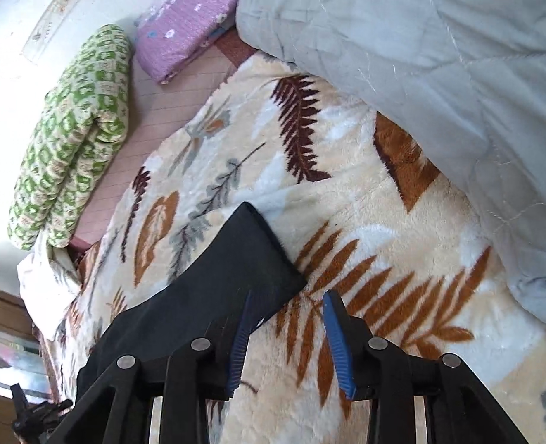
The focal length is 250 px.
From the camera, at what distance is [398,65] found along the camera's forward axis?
0.119 metres

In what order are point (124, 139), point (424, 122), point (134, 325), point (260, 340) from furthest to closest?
point (124, 139)
point (134, 325)
point (260, 340)
point (424, 122)

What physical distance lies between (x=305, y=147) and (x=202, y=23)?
337 mm

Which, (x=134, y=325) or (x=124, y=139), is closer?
(x=134, y=325)

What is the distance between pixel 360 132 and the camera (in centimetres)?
22.3

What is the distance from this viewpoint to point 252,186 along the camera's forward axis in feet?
0.921

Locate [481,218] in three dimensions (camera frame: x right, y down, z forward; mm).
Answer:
(137, -3, 126)

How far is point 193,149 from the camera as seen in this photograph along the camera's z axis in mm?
417

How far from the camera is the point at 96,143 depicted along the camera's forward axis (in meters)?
0.403

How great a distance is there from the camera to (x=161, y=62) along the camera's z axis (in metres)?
0.387

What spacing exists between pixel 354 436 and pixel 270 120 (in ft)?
1.115

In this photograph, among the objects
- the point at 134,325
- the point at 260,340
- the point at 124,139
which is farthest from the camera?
the point at 124,139

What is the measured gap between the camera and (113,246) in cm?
50.2

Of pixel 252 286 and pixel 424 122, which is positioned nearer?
pixel 424 122

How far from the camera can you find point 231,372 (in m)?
0.069

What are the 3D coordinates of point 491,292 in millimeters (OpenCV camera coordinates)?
(134, 42, 109)

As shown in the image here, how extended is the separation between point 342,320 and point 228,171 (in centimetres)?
26.3

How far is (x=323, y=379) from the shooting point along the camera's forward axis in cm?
15.0

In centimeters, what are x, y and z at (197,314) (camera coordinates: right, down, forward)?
(-8.0, 9.7, 24.8)

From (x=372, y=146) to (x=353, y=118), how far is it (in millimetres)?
48

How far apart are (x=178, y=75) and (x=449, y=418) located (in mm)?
577

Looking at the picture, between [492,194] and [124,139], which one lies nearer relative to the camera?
[492,194]

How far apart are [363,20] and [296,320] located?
225 millimetres
